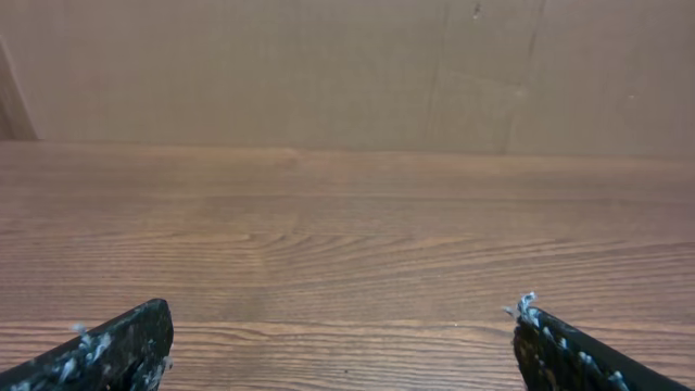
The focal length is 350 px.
Find the real distance, not the image one, between the brown cardboard wall @ (348, 65) and the point at (379, 286). Roughly is fine. Don't use digits.
thirty-seven centimetres
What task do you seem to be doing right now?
No clear task; the gripper is open and empty.
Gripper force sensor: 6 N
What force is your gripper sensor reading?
The gripper force sensor reads 6 N.
I want to know how far the brown cardboard wall @ (348, 65) is from the camera. Roughly is fine. Don't use digits.
fifty-six centimetres
The point at (648, 54) vs the point at (379, 286): is the first one farther from the camera? (Y/N)
Y
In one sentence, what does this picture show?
It shows a bare wood-grain surface in front of a plain brown panel, with two dark, worn gripper fingertips at the bottom corners.
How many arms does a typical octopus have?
Eight arms
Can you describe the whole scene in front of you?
A brown wood-grain surface fills most of the view, with nothing resting on it. Behind it stands a plain tan-brown panel that looks like cardboard. My two dark gripper fingers, scuffed with pale marks, reach in from the lower left and lower right corners.
